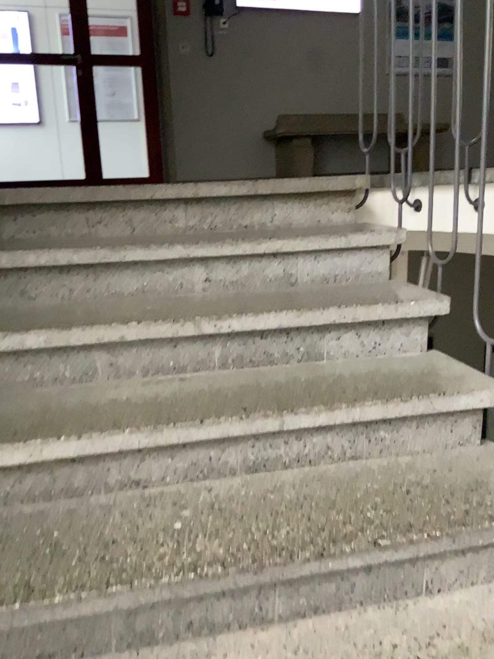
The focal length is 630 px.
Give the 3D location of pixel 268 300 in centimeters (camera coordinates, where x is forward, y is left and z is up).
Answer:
(181, -6, 8)

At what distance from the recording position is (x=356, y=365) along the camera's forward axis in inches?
66.9

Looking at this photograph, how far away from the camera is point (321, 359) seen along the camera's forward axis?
67.6 inches

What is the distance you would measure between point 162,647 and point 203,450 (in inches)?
15.8

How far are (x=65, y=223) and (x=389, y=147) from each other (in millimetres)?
1091

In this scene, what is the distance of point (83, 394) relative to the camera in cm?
157

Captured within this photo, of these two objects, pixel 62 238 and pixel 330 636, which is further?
pixel 62 238

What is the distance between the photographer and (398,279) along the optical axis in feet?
6.41

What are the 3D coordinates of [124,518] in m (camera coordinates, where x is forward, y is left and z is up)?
(1.29, 0.25, -0.39)

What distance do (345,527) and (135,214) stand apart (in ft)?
4.33

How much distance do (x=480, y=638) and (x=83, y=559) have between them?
2.45 feet

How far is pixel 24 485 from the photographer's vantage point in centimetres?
133

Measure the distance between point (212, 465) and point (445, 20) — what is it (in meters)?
1.49

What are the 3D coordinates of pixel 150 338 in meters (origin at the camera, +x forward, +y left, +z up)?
(1.60, 0.24, -0.02)

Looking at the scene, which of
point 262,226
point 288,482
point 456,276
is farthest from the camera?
point 262,226

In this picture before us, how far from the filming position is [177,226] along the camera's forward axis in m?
2.12

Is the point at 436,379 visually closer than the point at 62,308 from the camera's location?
Yes

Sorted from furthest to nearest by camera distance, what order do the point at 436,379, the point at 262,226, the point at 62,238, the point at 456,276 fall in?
the point at 262,226 > the point at 62,238 > the point at 456,276 > the point at 436,379

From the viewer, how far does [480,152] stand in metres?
1.54

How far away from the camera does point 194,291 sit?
72.6 inches

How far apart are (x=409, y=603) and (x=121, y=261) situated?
3.92 feet

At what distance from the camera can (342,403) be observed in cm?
146
